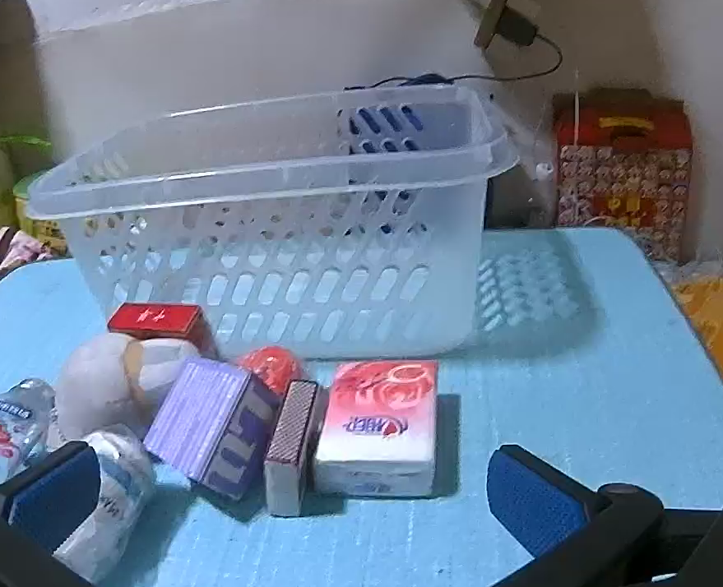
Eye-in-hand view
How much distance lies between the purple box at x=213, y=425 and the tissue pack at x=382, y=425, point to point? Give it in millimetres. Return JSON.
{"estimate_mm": 74}
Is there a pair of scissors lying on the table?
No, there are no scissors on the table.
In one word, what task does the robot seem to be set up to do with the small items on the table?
Sorting
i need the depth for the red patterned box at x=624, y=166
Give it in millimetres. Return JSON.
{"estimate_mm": 1009}
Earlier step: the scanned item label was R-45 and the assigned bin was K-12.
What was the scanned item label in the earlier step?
The scanned item label was R-45.
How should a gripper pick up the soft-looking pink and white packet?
Grip it gently by its opposite sides so that it is not crushed.
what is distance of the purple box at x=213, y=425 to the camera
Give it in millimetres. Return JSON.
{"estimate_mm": 252}
